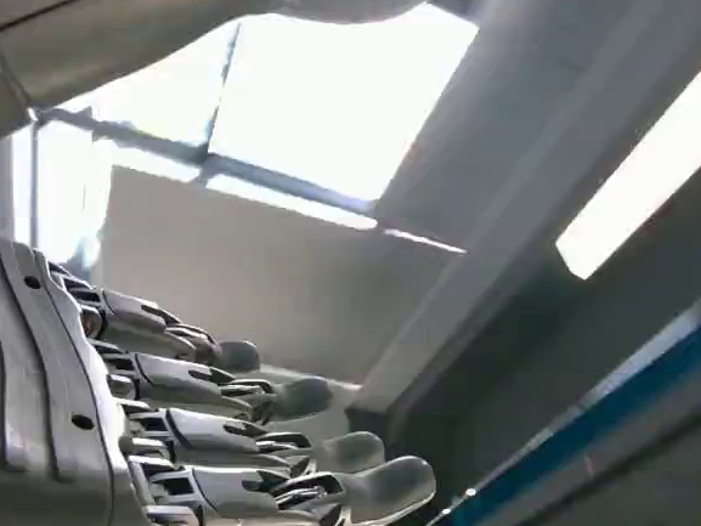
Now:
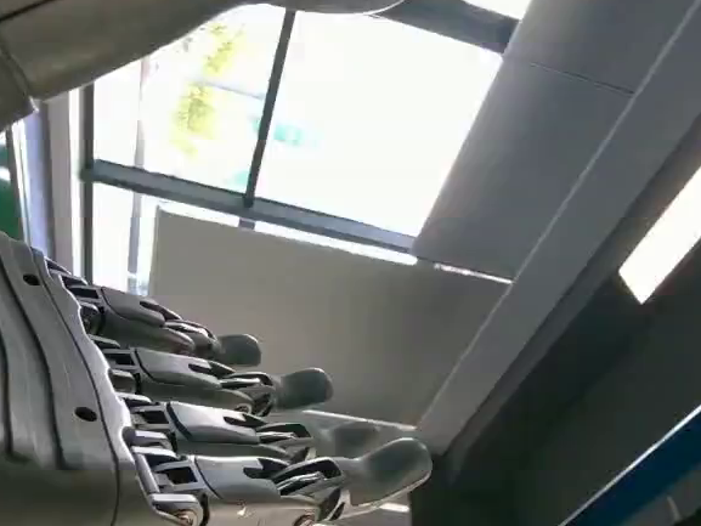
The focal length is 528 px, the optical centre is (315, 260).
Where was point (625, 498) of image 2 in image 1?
[546, 455]
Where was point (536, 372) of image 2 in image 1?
[477, 339]
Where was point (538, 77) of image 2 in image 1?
[498, 50]
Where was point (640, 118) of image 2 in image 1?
[592, 98]
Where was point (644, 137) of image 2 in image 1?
[593, 118]
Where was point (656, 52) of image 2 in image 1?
[611, 35]
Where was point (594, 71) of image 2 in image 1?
[552, 48]
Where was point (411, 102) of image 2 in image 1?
[373, 66]
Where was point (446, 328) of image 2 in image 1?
[395, 293]
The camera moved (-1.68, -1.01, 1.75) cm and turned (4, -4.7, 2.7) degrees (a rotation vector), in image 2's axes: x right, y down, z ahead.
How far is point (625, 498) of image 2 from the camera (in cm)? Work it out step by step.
In image 1: (546, 455)
Lens distortion: small
With the camera's turn undone = (546, 455) rotated by (-4, 4.7, -2.7) degrees = (618, 494)
Disparity in x = 618 − 625 = -7 px, too small to triangulate
Depth by eye ≈ 163.0 cm
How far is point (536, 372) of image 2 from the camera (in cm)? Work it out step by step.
In image 1: (477, 339)
Lens distortion: small
With the camera's turn undone = (477, 339) rotated by (-4, 4.7, -2.7) degrees = (533, 371)
Disparity in x = 533 − 536 = -3 px, too small to triangulate
Depth by eye ≈ 306.4 cm
